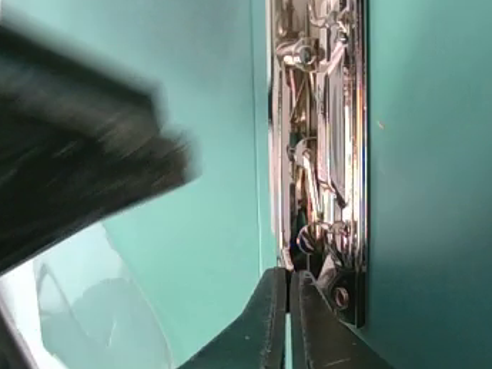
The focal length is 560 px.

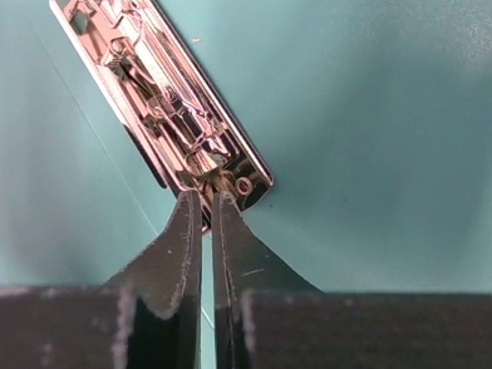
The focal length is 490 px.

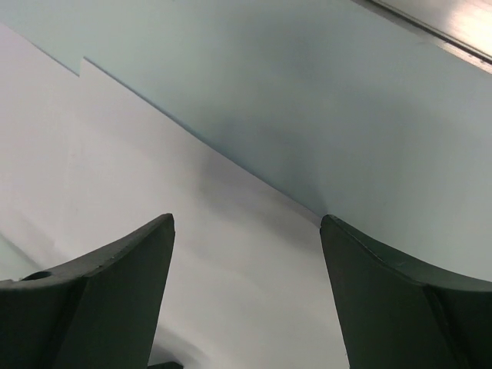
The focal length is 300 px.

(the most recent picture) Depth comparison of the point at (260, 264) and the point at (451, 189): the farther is the point at (260, 264).
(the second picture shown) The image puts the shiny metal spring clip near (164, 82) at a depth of 15.8 cm.
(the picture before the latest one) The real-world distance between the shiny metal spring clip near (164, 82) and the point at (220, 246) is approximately 7.6 cm.
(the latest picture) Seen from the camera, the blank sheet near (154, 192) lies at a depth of 21.0 cm.
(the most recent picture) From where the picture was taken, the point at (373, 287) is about 8.7 cm away.
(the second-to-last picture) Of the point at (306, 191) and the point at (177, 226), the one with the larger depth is the point at (306, 191).
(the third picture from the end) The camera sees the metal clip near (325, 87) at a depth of 14.4 cm.
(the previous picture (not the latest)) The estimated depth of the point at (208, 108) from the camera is 15.3 cm.
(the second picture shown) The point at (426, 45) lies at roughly 12.0 cm from the camera.
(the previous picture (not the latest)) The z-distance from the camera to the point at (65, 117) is 19.0 cm.
